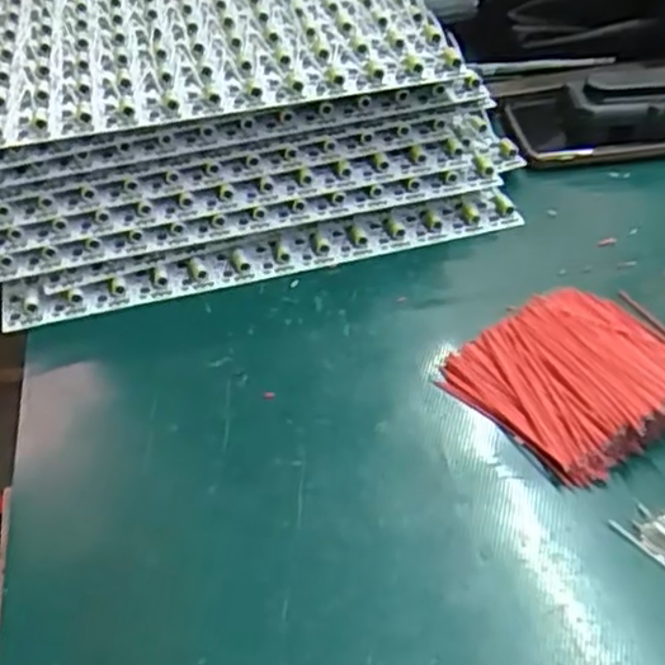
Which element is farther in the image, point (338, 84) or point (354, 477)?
point (338, 84)

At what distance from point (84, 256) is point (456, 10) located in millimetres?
378

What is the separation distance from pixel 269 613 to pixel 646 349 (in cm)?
20.1

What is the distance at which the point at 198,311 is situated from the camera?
1.440 feet

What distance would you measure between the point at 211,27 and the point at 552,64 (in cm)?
23.9

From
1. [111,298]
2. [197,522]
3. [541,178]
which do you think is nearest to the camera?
[197,522]

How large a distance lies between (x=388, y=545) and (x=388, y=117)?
0.845ft

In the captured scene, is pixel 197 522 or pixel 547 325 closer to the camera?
pixel 197 522

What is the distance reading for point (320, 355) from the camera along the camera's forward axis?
41.0 cm

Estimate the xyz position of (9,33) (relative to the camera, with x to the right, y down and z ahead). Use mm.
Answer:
(-205, -189, 529)

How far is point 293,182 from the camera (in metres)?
0.462

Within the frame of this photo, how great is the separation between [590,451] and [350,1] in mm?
338

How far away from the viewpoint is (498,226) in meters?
0.480

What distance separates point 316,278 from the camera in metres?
0.452

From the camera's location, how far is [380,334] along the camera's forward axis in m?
0.418

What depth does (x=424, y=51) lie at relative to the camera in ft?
1.562

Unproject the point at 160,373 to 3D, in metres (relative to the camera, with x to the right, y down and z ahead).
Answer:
(-0.083, 0.020, 0.401)

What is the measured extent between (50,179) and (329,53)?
173 millimetres

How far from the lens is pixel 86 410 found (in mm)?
389

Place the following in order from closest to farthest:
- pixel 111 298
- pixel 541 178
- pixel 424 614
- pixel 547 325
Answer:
1. pixel 424 614
2. pixel 547 325
3. pixel 111 298
4. pixel 541 178

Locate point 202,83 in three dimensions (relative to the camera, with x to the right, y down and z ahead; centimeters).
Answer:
(-7.3, -14.0, 46.9)

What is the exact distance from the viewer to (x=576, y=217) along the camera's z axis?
0.488 meters

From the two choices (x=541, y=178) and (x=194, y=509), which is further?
(x=541, y=178)
